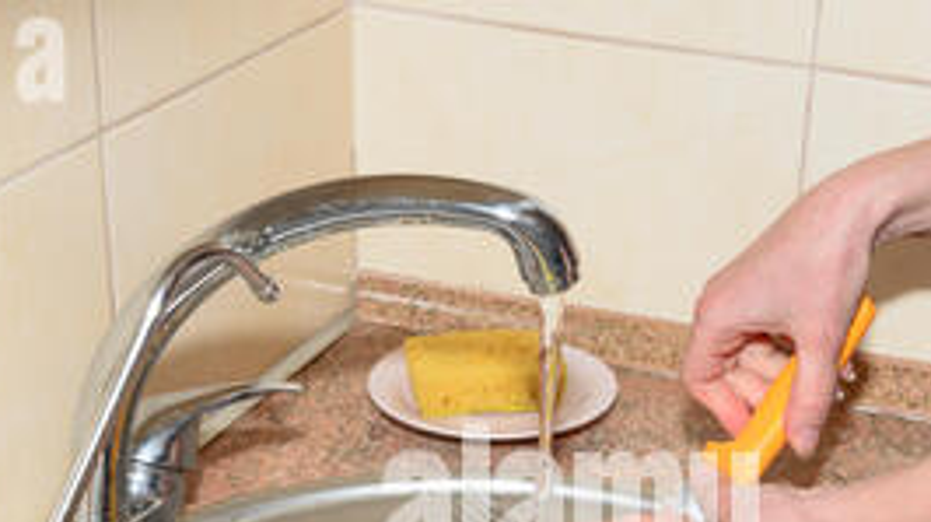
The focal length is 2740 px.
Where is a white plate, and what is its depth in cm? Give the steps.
Location: (498, 425)
Opposite edges: (376, 404), (617, 394)
Apparent size = sqrt((617 - 376)**2 + (404 - 394)**2) = 241 px
Real size ~ 14.4 cm
Distance from the camera = focal length * real size / apparent size = 2740 * 14.4 / 241 = 163.7 cm
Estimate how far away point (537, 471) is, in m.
1.550
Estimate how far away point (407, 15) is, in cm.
163.1
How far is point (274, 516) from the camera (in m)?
1.501
